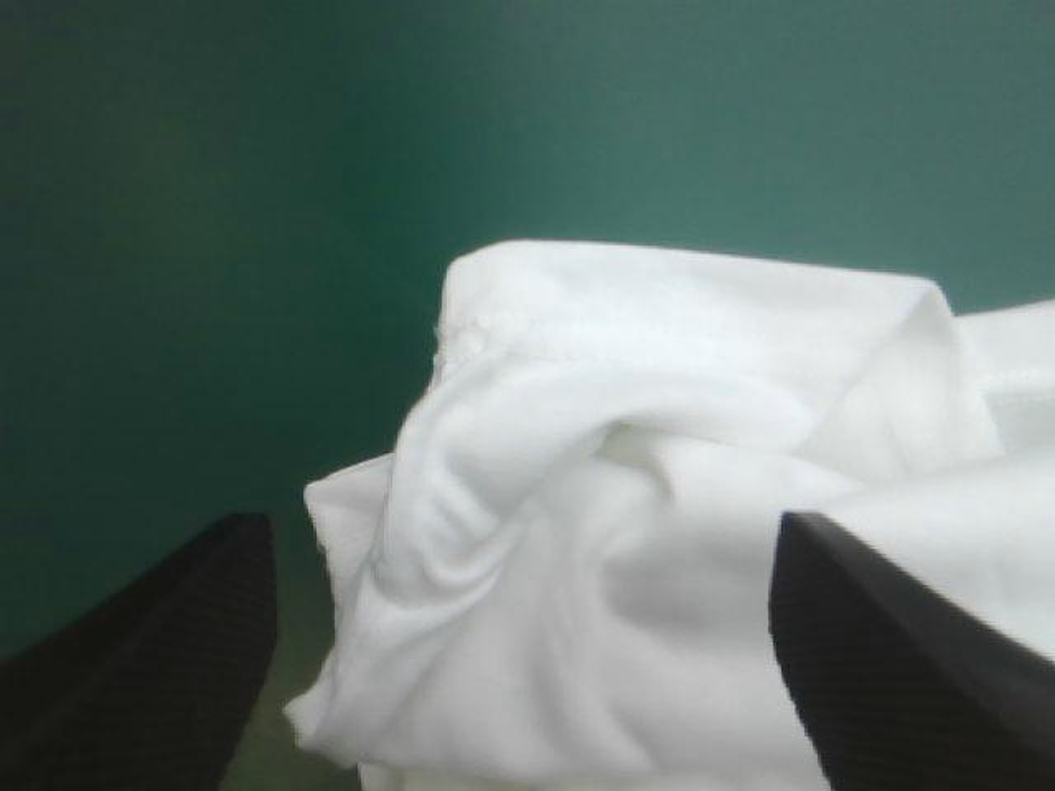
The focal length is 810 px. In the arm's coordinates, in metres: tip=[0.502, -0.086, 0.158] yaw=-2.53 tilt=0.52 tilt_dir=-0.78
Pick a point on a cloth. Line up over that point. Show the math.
Cloth: pixel (614, 346)
Going straight down, the gripper lands at: (556, 538)
Gap right in the image ≈ 0.014 m
Gap up in the image ≈ 0.041 m
Image right, in the arm's axes = (cos(yaw), sin(yaw)) = (cos(-2.53), sin(-2.53)) = (-0.819, -0.574)
Image up, in the arm's axes = (-sin(yaw), cos(yaw)) = (0.574, -0.819)
Move = gap right × image right + gap up × image up = 0.014 × (-0.819, -0.574) + 0.041 × (0.574, -0.819) = (0.012, -0.042) m
Target = tip + move = (0.502, -0.086) + (0.012, -0.042) = (0.514, -0.128) m
Distance to move = √(0.012² + (-0.042)²) = 0.044 m
Lined up before the move (within 0.02 m)? 0.044 ≥ 0.02, so no
